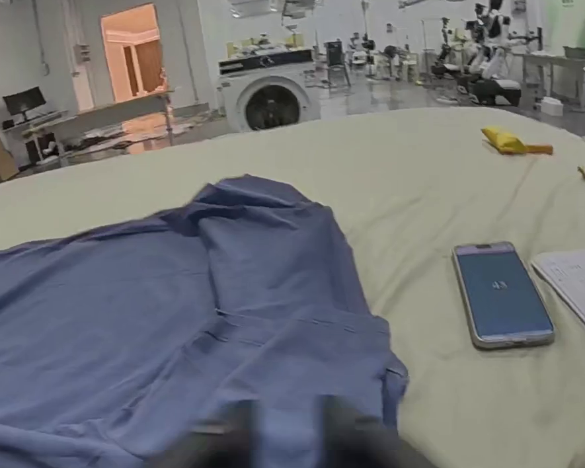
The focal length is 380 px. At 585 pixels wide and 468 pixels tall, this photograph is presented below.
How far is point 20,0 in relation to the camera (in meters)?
4.86

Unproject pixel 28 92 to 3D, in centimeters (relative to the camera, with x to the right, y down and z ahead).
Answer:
(-440.2, -238.8, 500.0)

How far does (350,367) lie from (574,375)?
17.8 centimetres

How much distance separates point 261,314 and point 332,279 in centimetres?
7.9

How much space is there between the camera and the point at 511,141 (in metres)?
0.67

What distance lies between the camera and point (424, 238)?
0.43 m

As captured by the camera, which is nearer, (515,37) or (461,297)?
(461,297)

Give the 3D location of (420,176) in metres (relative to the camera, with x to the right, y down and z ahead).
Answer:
(0.218, -0.099, 0.612)

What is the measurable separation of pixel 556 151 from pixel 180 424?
2.732ft

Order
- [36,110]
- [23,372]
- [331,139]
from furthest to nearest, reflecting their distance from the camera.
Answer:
[36,110] → [331,139] → [23,372]

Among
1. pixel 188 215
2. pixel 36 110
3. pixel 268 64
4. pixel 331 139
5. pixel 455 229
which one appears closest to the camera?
pixel 455 229

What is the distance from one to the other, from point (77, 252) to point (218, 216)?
0.23 meters

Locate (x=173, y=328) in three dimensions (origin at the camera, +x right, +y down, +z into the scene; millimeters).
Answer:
(-116, 92, 346)

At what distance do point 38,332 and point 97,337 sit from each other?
0.302 ft

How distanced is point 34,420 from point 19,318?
0.648 ft

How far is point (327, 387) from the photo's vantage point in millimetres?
242

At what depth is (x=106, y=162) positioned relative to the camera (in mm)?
1102

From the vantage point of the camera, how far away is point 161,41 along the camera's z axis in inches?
247.42

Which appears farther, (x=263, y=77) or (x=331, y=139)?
(x=263, y=77)

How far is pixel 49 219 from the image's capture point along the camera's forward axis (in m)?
0.70

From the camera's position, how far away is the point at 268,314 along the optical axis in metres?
0.34

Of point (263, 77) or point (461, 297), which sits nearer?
point (461, 297)

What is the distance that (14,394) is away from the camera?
0.877 feet
